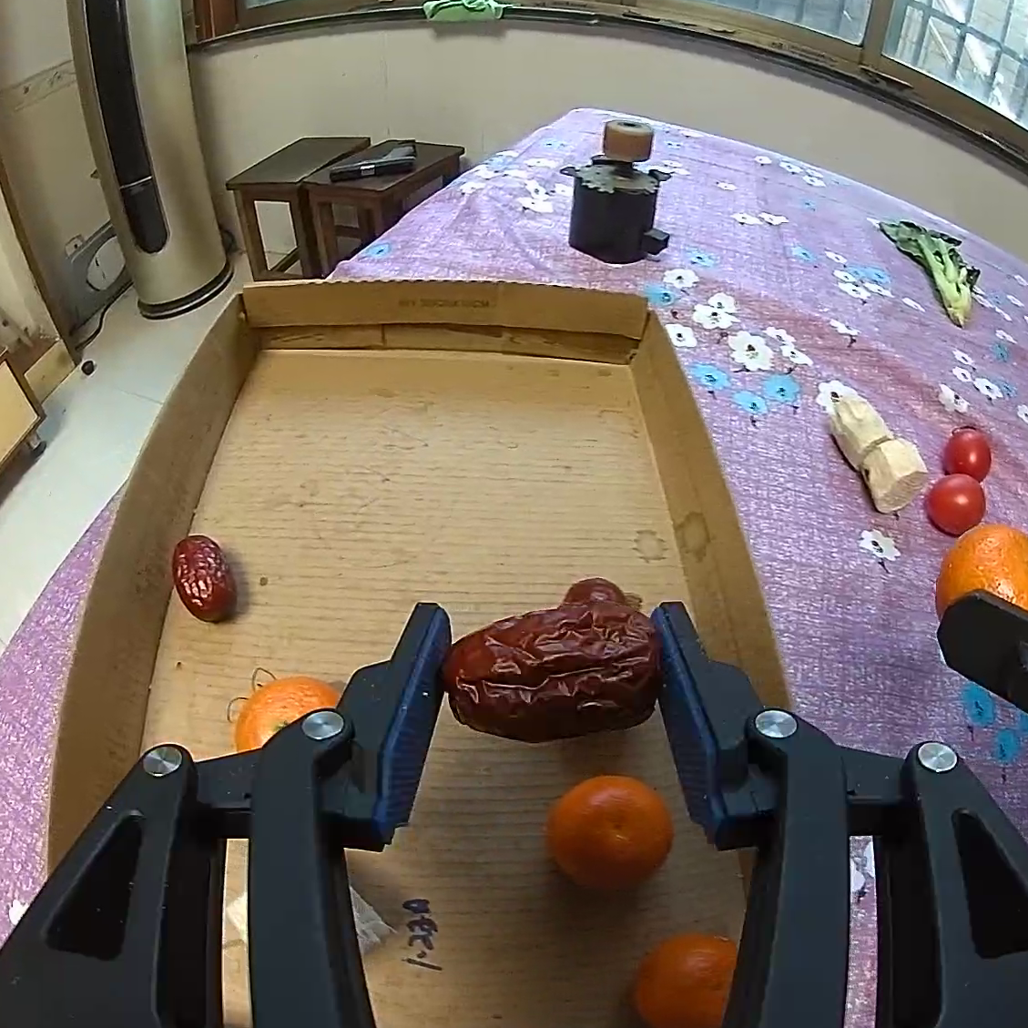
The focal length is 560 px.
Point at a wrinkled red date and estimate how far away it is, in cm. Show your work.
Position in the image: (553, 677)
Edge pixels: (444, 682), (660, 645)
Span in pixels = √((660 − 444)² + (682 − 645)²) = 219 px
Physical span ≈ 4.2 cm
Depth = focal length × physical span ÷ span in pixels = 560 × 4.2 ÷ 219 = 10.7 cm
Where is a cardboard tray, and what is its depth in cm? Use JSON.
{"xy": [448, 304], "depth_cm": 25.1}
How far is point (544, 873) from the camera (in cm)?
13.1
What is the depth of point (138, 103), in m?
1.00
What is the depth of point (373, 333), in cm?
25.8
